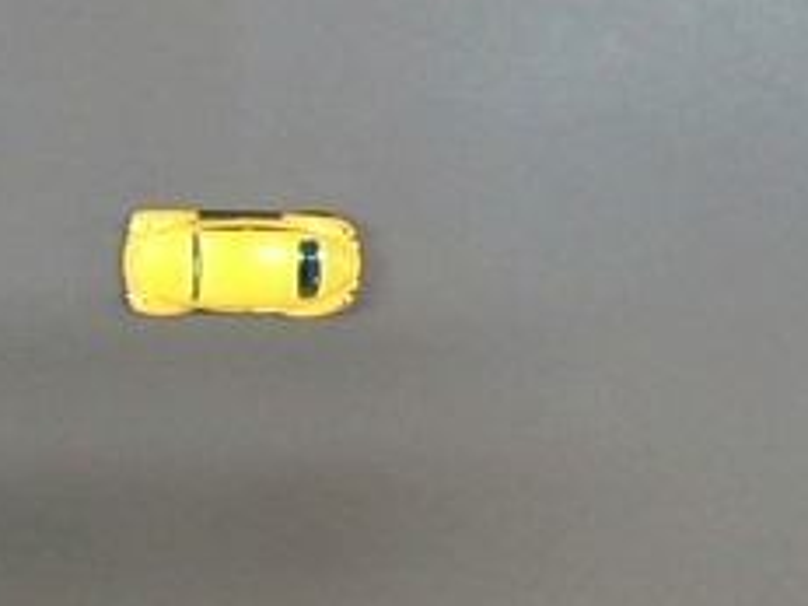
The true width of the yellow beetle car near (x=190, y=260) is 4.5 centimetres.
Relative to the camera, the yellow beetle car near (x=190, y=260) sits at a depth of 58.5 centimetres.
